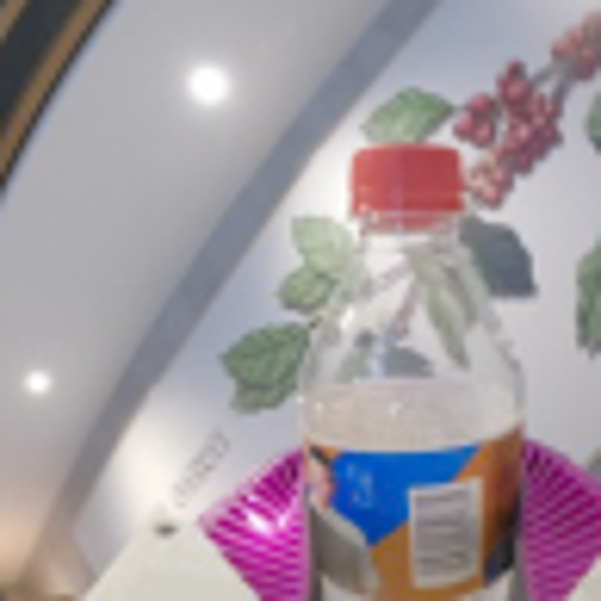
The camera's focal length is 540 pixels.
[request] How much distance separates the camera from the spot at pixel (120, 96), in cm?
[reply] 158.5 cm
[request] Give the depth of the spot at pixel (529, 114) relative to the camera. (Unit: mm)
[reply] 1369 mm
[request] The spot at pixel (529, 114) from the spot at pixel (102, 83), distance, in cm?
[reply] 130.5 cm
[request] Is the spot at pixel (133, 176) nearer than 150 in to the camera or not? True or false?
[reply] true
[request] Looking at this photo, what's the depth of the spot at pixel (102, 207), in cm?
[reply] 180.1 cm
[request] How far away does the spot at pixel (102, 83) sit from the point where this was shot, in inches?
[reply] 60.1 in
